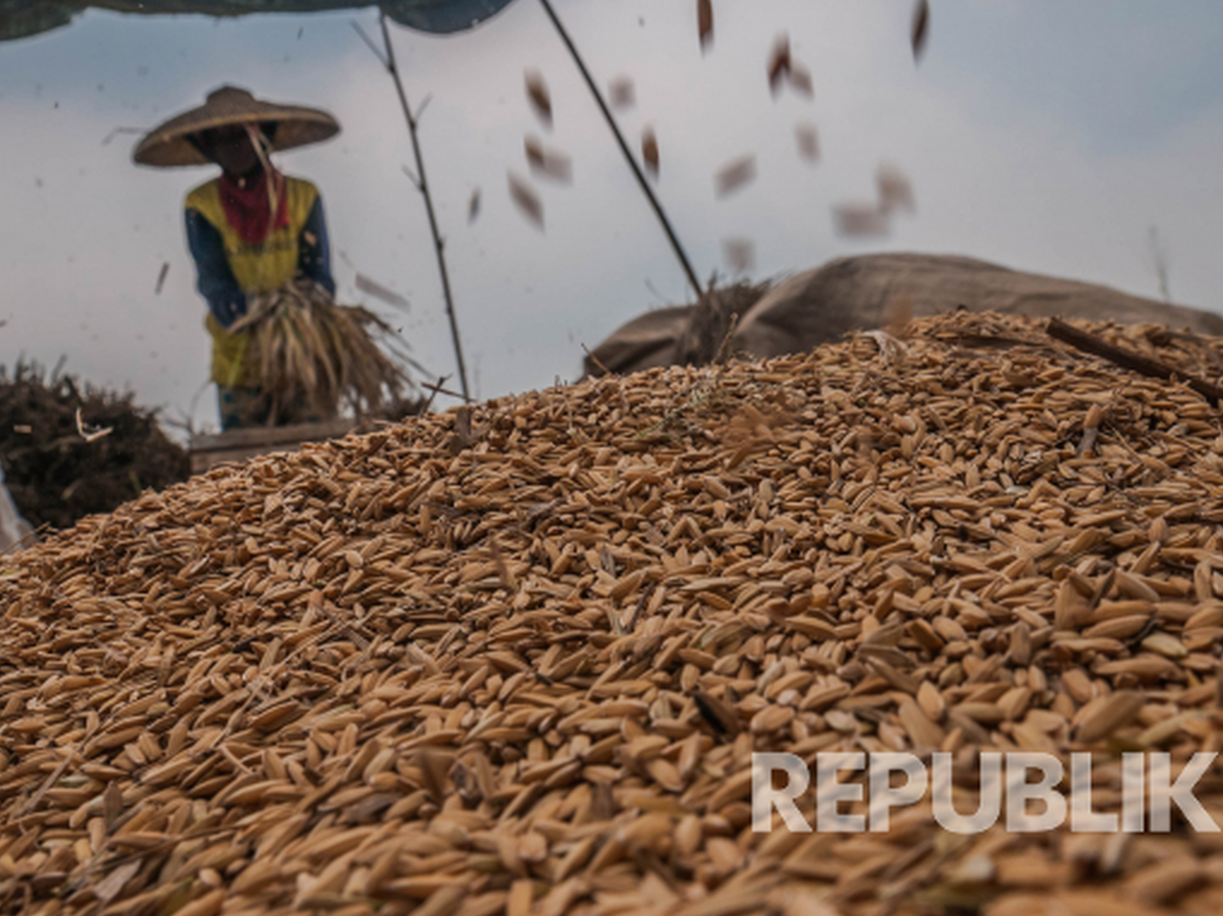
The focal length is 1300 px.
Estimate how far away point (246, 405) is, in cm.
280.0
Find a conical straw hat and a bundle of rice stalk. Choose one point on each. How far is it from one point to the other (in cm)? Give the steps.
Conical straw hat: at (231, 114), depth ≈ 283.5 cm
Bundle of rice stalk: at (323, 357), depth ≈ 273.8 cm
Gap in the image plane ≈ 58.3 cm
Depth gap = 283.5 − 273.8 = 9.7 cm
Straight-line distance = √(gap in the image plane² + depth gap²) = √(58.3² + 9.7²) = 59.1 cm
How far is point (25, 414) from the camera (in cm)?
293.2
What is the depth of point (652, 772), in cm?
100.6
